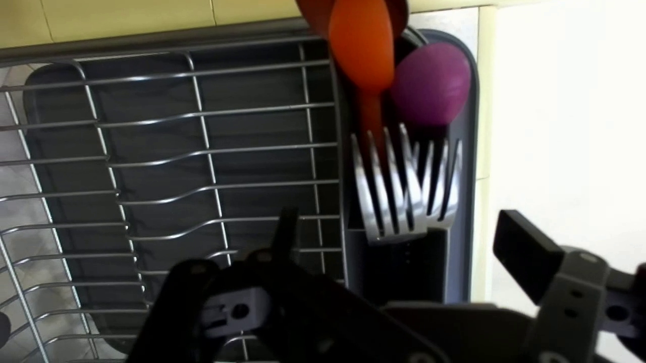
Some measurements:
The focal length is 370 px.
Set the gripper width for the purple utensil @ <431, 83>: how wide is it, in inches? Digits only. 1.3
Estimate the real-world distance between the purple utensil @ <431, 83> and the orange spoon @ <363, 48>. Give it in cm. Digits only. 3.1
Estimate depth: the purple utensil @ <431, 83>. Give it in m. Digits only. 0.150
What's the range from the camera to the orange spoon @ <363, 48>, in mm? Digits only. 148
